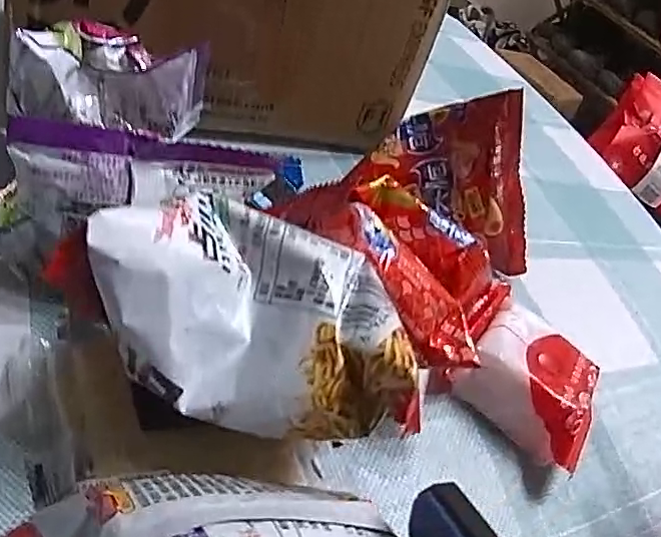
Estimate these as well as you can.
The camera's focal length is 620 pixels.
What's the depth of point <146, 9> in this frame?
Roughly 294 millimetres

i need the depth for point <543, 495>
Roughly 264 millimetres

Find the distance between point <242, 2> and the camera.
Roughly 310 millimetres

Would point <391, 472> be more than 190 millimetres from the camera in this shot? Write 1 for yes and 0 for no.
1

For my depth test, please say which of point <168, 117> and point <550, 281> is the farther object.
Point <550, 281>

Find the depth of point <66, 109>.
Roughly 225 millimetres

How far off is point <543, 495> from point <391, 472>?
Roughly 83 millimetres

